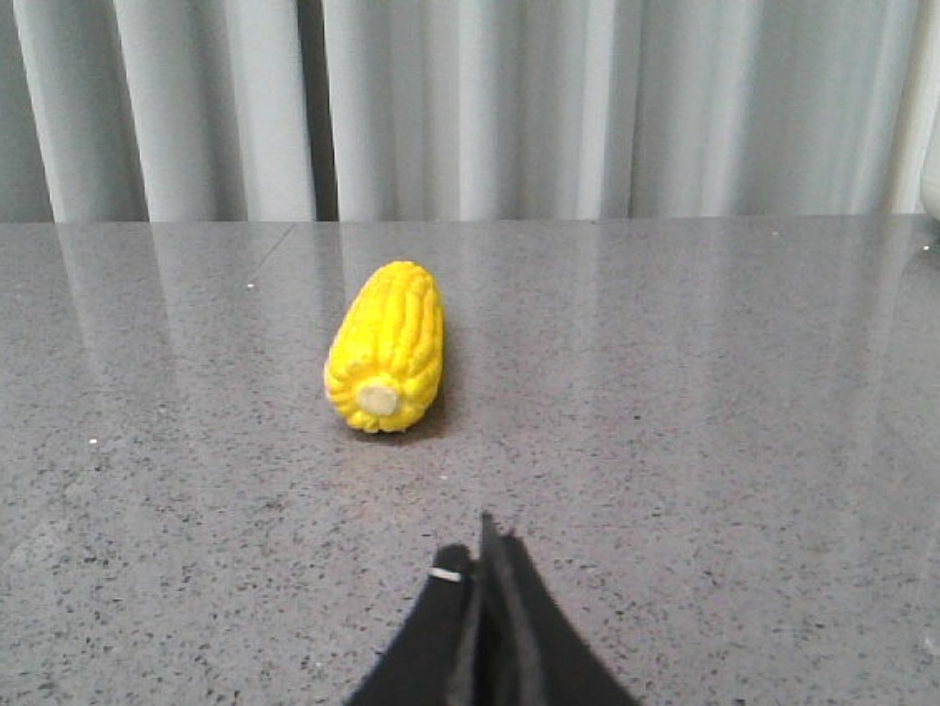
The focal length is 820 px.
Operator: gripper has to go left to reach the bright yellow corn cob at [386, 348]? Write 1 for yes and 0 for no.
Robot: 1
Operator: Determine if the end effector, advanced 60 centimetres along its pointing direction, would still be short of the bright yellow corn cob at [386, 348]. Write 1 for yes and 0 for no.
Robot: 0
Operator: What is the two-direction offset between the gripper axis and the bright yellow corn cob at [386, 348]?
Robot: 4.0 centimetres left, then 3.9 centimetres down
